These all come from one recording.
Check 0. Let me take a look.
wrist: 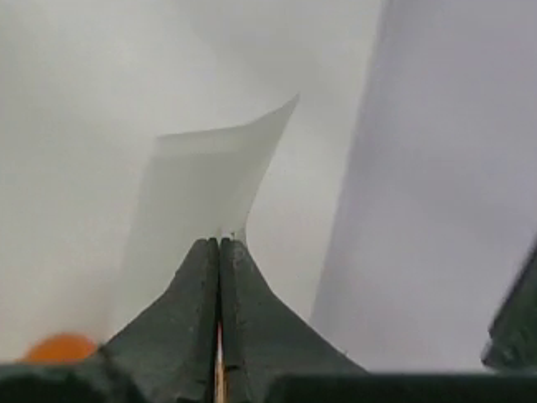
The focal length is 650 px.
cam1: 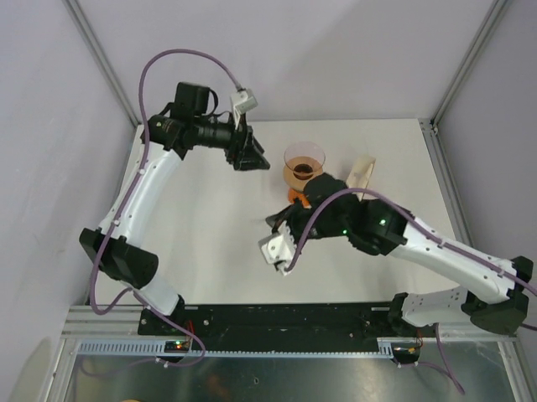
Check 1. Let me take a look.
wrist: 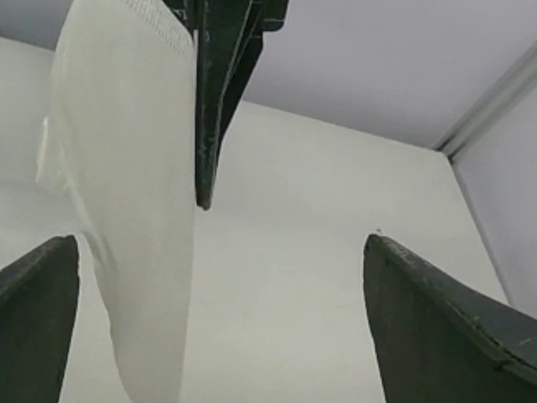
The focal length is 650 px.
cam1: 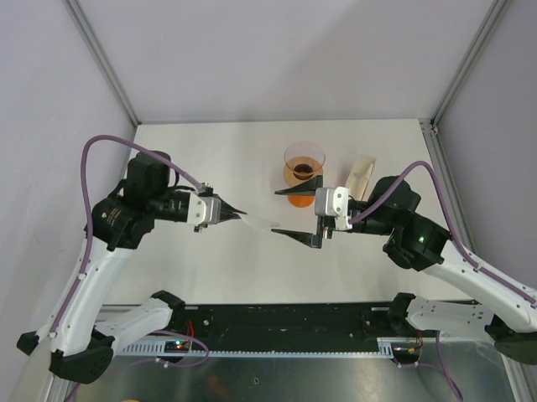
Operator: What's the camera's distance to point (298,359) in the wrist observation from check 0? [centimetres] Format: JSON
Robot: {"estimate_cm": 8.0}
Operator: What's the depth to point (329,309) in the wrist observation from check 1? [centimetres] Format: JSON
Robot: {"estimate_cm": 70.7}
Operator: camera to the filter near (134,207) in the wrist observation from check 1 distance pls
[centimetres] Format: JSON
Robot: {"estimate_cm": 16.6}
